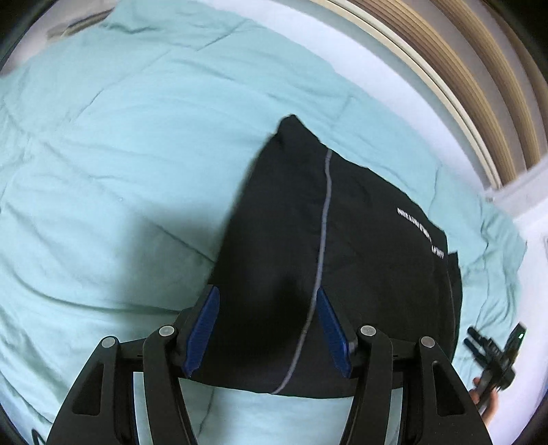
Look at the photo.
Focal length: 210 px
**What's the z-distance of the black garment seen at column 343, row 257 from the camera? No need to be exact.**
Approximately 21 cm.

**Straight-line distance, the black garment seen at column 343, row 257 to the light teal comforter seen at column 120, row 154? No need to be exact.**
Approximately 27 cm.

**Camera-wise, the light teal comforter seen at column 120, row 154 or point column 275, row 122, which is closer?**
The light teal comforter seen at column 120, row 154.

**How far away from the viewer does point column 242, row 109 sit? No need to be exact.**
Approximately 27 cm.

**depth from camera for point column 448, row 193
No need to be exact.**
Approximately 49 cm.

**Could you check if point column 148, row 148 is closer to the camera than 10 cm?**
No.

